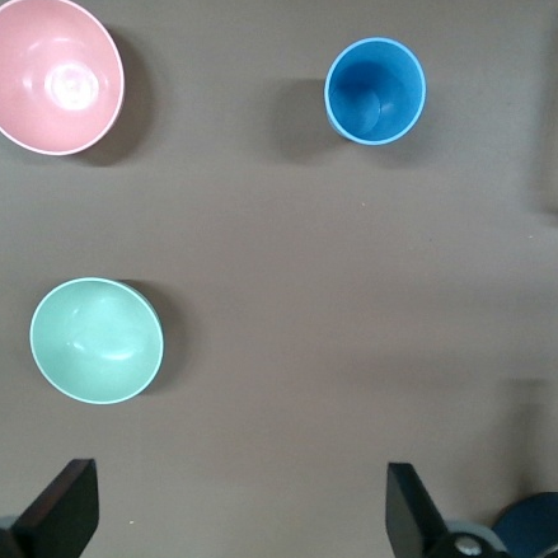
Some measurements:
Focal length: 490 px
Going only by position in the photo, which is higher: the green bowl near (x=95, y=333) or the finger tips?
the green bowl near (x=95, y=333)
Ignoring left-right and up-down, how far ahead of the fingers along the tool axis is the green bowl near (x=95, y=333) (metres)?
0.383
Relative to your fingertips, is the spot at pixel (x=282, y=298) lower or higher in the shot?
higher
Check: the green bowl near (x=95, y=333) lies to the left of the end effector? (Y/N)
Y
